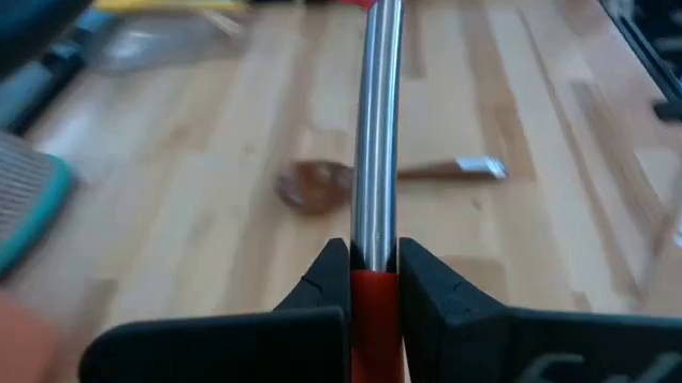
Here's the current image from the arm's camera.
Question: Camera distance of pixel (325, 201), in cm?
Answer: 28.9 cm

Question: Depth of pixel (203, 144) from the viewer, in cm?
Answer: 38.4 cm

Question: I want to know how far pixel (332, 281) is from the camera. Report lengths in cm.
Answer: 7.5 cm

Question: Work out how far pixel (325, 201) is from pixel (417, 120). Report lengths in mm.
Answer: 145 mm

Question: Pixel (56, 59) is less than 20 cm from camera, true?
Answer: Nope

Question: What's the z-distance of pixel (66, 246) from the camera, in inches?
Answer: 12.7 in

